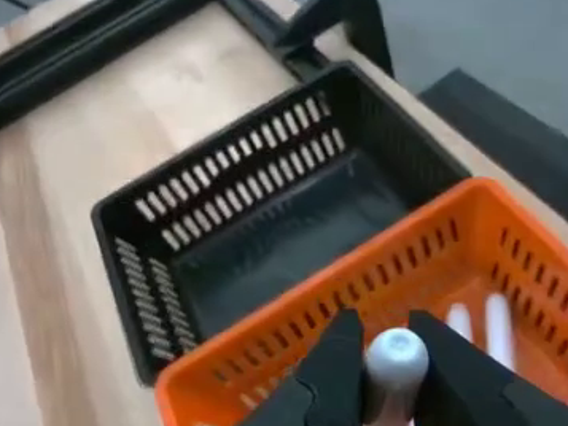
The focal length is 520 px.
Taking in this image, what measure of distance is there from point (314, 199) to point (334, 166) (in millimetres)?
24

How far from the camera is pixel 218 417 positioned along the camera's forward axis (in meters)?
0.204

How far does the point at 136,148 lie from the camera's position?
378 mm

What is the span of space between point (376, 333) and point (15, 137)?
0.351m

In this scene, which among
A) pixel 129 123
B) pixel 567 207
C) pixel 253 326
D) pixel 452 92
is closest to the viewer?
pixel 253 326

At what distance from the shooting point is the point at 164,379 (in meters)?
0.193

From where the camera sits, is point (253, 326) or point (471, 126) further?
point (471, 126)

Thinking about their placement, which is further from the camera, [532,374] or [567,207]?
[567,207]

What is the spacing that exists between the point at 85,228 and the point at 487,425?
0.327m

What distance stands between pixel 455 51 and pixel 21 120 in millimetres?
1354

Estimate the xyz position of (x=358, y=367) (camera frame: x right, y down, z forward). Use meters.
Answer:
(0.011, 0.023, 0.076)

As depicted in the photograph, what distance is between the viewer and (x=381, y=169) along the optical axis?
285 millimetres

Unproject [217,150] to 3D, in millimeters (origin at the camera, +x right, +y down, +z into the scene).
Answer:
(-34, -33, 276)

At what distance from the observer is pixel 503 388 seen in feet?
0.217

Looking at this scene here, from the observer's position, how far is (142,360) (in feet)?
0.678

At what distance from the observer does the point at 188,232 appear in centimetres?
29.3

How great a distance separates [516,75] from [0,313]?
4.617ft

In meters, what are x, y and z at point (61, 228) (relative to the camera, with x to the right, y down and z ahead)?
(-0.145, 0.010, 0.355)

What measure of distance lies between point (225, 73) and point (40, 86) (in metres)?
0.163

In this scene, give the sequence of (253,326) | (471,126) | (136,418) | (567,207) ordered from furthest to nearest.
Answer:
1. (471,126)
2. (567,207)
3. (136,418)
4. (253,326)

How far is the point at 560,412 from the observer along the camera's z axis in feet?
0.194

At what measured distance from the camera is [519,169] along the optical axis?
661 millimetres

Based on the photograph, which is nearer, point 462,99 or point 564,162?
point 564,162
